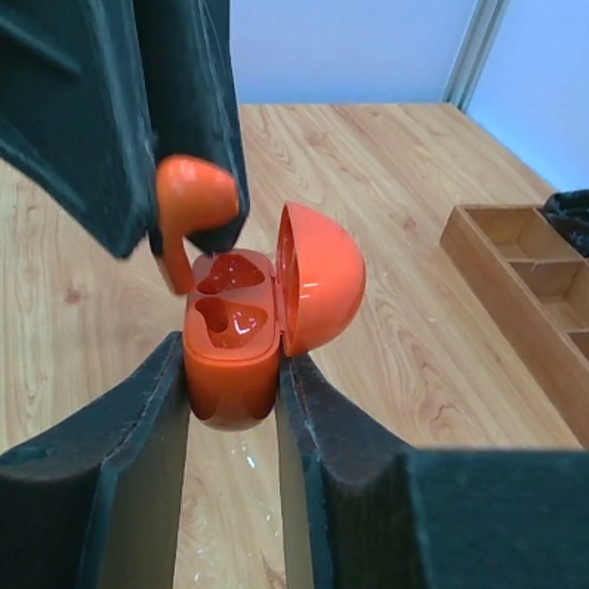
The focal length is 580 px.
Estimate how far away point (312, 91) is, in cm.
84.0
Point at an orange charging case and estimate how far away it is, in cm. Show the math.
Position in the image: (252, 307)
Edge pixels: (188, 386), (335, 222)
Apparent size = sqrt((335 - 188)**2 + (386 - 222)**2) = 220 px
Physical size ~ 4.7 cm
Distance = focal length * physical size / apparent size = 580 * 4.7 / 220 = 12.4 cm
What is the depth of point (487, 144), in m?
0.801
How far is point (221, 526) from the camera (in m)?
0.338
